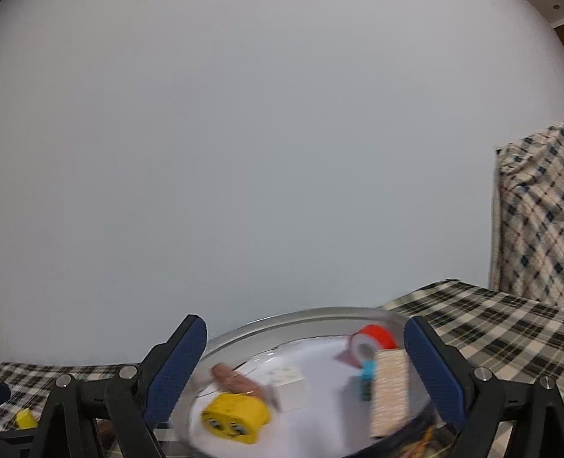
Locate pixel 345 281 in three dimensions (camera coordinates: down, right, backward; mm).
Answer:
(92, 111, -440)

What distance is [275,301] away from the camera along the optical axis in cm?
42.1

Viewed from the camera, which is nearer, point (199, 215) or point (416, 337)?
point (416, 337)

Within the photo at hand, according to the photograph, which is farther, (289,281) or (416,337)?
(289,281)

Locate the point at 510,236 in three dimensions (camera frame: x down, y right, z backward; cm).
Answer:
(0.7, 56.6, -46.5)

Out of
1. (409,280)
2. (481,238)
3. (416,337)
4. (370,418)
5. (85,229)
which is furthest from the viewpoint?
(481,238)

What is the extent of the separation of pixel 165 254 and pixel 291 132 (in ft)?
0.945

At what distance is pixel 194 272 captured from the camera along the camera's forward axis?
0.401 m

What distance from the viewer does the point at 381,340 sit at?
24.3 centimetres

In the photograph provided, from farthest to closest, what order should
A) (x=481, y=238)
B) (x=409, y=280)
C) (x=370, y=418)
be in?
1. (x=481, y=238)
2. (x=409, y=280)
3. (x=370, y=418)

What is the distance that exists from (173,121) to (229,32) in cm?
20.3

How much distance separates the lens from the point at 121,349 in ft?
1.234

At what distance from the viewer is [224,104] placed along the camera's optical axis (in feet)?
1.307

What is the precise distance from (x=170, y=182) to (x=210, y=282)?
174 millimetres

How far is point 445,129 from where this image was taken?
0.473 m

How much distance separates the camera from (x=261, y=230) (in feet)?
1.365

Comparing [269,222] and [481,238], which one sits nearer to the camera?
[269,222]

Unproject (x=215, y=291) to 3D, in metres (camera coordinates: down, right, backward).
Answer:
(0.100, -0.109, -0.406)

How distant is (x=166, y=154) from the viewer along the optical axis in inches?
15.33

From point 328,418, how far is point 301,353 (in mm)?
132

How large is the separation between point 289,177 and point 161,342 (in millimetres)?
359

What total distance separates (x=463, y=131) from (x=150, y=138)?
66.9 centimetres

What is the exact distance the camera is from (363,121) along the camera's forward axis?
0.438 metres
